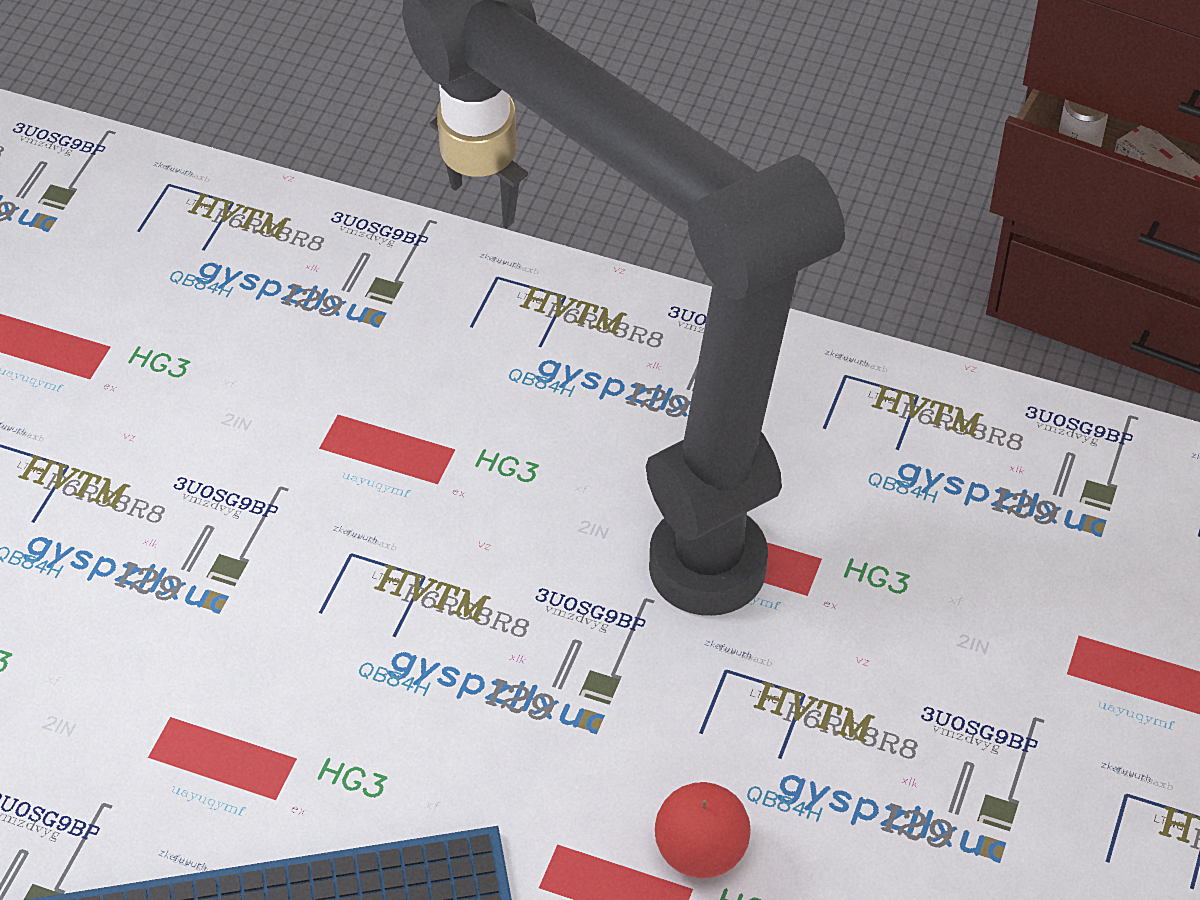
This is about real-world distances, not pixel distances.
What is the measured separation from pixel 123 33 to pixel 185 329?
1444mm

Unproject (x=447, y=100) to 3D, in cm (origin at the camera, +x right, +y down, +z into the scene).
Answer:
(-13.4, -30.8, 230.6)

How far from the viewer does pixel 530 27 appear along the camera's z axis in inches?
85.46

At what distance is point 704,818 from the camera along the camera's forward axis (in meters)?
2.131

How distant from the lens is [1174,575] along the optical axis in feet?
7.778

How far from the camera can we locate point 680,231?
11.904ft

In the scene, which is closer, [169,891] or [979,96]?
[169,891]

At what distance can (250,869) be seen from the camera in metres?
2.165

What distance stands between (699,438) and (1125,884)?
51.3cm

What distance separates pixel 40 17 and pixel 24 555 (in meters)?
1.708

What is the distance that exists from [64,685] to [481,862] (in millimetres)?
414

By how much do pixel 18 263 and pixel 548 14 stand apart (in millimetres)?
1468

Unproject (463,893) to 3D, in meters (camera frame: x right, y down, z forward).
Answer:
(-0.112, 0.364, 2.149)

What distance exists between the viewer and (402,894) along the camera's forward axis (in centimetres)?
214.8

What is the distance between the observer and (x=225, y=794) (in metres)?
2.225

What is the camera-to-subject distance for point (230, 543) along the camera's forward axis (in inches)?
93.97

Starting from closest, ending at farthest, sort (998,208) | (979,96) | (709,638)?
1. (709,638)
2. (998,208)
3. (979,96)

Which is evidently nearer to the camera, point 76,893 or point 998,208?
point 76,893

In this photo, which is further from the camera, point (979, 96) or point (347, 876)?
point (979, 96)

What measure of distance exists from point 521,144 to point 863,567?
150.2 cm

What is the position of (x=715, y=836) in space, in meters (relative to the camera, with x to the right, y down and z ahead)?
(0.094, 0.314, 2.127)

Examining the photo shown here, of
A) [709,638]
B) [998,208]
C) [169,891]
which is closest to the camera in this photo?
[169,891]

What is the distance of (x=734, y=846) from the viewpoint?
2136 millimetres
